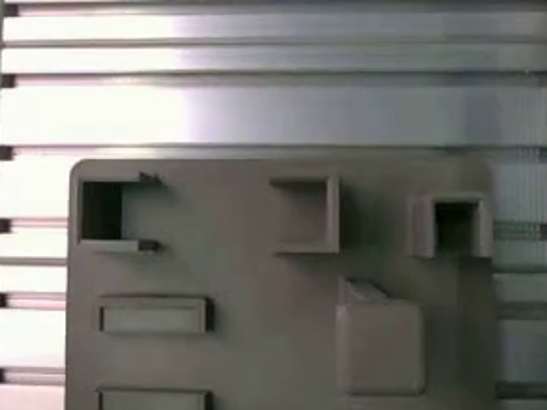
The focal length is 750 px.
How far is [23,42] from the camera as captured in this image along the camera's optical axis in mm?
408

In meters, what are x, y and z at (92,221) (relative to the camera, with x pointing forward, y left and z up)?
(0.374, 0.092, -0.008)

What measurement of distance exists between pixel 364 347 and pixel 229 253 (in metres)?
0.146

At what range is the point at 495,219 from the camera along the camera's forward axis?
0.388 m

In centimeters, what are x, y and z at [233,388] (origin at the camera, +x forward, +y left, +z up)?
(38.2, 2.1, -9.3)

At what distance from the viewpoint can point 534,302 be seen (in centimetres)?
39.0

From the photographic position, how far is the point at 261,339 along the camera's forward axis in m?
0.382

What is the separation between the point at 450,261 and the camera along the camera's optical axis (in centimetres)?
38.6

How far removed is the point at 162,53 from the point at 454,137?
0.532ft

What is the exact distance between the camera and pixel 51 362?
15.76 inches

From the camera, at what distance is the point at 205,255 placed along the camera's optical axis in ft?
1.249

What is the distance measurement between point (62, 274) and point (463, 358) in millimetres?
216

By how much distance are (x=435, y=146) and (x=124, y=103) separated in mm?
168

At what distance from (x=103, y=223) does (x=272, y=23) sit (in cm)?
13.9

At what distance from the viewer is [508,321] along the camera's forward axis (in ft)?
1.280

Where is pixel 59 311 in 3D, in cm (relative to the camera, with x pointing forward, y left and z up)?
(40.1, 11.6, -5.8)

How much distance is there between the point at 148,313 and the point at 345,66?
0.164m

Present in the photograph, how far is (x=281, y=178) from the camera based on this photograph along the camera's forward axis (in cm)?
37.4
